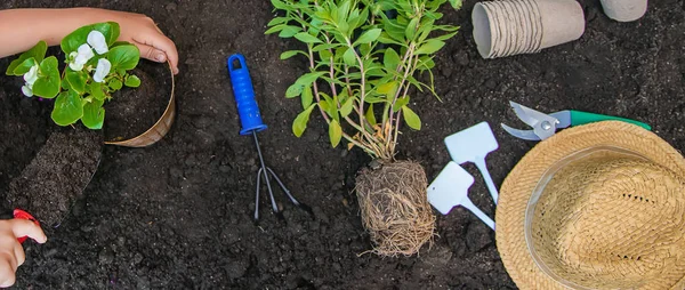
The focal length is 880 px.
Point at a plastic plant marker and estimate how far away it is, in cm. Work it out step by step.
Position in the image: (474, 150)
Edges: (465, 129), (496, 203)
Size in pixels = √((496 - 465)² + (203 - 129)²) = 80 px
Real size ≈ 10.6 cm
Distance = focal length × real size / size in pixels = 880 × 10.6 / 80 = 116.6 cm
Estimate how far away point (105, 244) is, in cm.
113.2
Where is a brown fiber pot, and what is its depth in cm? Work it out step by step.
Position in the image: (155, 128)
Edges: (134, 146), (175, 83)
Size in pixels = √((175 - 134)² + (146 - 83)²) = 75 px
Real size ≈ 9.2 cm
Distance = focal length × real size / size in pixels = 880 × 9.2 / 75 = 107.9 cm
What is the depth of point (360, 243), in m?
1.148
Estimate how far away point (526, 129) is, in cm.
116.9
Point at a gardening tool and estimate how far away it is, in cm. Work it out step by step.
Position in the image: (254, 128)
Edges: (232, 55), (281, 218)
Size in pixels = √((281 - 232)² + (218 - 55)²) = 170 px
Real size ≈ 21.5 cm
Distance = focal length × real size / size in pixels = 880 × 21.5 / 170 = 111.3 cm
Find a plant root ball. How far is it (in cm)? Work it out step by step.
Position in the image: (396, 208)
Edges: (386, 163), (407, 255)
Size in pixels = √((407 - 386)² + (255 - 163)²) = 94 px
Real size ≈ 11.5 cm
Distance = focal length × real size / size in pixels = 880 × 11.5 / 94 = 107.7 cm
